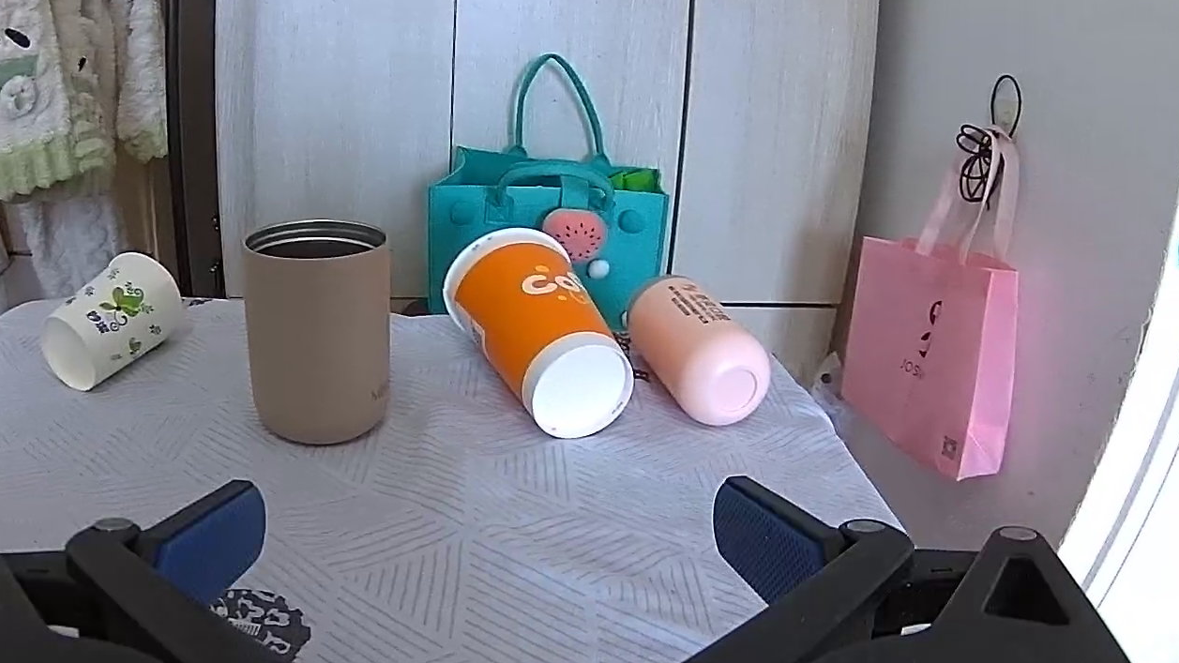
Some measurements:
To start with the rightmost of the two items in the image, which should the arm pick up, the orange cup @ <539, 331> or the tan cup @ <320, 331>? the orange cup
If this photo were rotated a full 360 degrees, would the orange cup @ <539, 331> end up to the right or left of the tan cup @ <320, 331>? right
